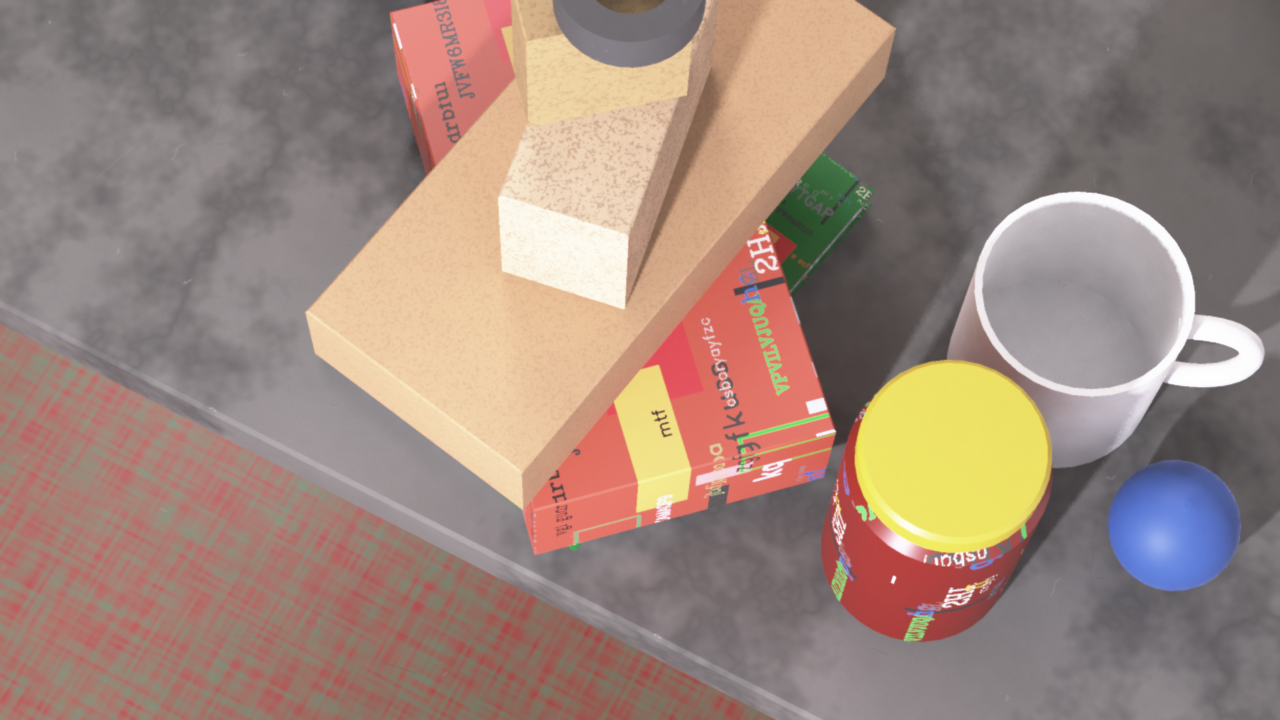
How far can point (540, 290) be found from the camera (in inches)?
42.39

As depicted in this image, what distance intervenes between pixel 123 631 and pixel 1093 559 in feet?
3.450

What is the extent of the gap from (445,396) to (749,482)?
0.483 feet

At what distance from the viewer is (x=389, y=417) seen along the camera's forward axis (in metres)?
1.183

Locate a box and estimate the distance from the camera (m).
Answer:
(597, 188), 1.016 m

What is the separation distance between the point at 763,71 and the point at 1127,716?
0.305 m

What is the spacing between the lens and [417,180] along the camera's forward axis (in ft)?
4.014

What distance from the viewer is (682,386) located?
111.3 centimetres

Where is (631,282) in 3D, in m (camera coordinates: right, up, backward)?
(-0.003, 0.030, -1.068)

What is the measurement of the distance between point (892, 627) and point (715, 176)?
0.655 feet

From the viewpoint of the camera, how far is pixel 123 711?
2022 mm

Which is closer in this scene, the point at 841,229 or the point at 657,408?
the point at 657,408

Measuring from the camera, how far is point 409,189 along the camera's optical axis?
1.222m

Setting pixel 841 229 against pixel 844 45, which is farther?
pixel 841 229

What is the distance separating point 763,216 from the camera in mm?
1131

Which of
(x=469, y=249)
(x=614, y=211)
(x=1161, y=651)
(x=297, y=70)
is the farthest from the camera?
(x=297, y=70)

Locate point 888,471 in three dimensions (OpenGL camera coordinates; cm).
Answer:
(9.3, -4.2, -103.9)

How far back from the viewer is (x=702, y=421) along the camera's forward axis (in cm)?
110.8
